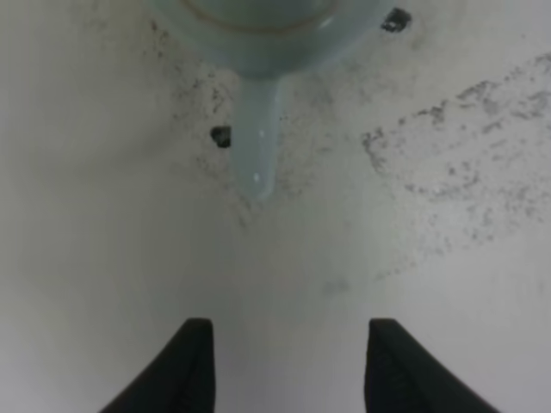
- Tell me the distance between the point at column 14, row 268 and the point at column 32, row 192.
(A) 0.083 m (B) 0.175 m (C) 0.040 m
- (C)
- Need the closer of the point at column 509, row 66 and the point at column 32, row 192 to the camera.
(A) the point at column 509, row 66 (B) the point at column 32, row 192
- (A)
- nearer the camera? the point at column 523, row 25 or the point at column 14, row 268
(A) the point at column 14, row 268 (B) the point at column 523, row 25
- (B)
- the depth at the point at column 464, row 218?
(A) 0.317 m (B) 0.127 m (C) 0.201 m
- (C)
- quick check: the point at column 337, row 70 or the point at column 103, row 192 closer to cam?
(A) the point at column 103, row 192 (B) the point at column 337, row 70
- (B)
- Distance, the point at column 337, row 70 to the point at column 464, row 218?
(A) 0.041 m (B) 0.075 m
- (B)
